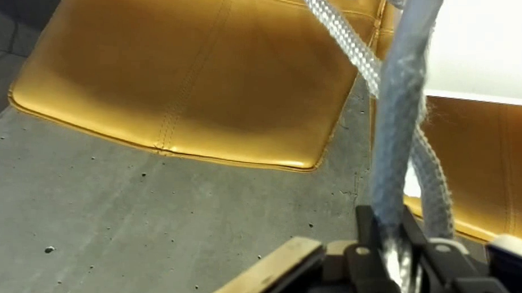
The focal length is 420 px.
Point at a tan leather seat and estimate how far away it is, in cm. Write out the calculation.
Position in the image: (190, 72)
Opposite edges: (31, 53), (352, 84)
Size in the image = √((352 − 31)² + (84 − 53)²) = 322 px
Real size ≈ 37.1 cm
Distance from the camera = focal length × real size / size in the image = 420 × 37.1 / 322 = 48.4 cm
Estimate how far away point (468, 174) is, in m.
0.507
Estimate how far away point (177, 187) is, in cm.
56.3
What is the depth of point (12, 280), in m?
0.452
